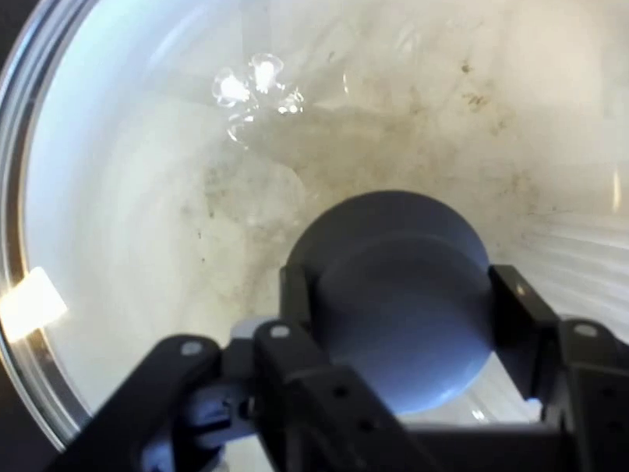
Between point x=171, y=313 and point x=12, y=221, the one more in the foreground is point x=12, y=221.
A string stretched from point x=171, y=313 to point x=143, y=77 would measure 4.5 inches.
The straight-line distance between point x=221, y=159 and point x=12, y=221 is 4.0 inches.
The camera sees point x=504, y=253 at a depth of 11.1 inches.
The distance from the camera to point x=221, y=159 is 10.6 inches.
The camera sees point x=182, y=150 at a depth of 10.4 inches.
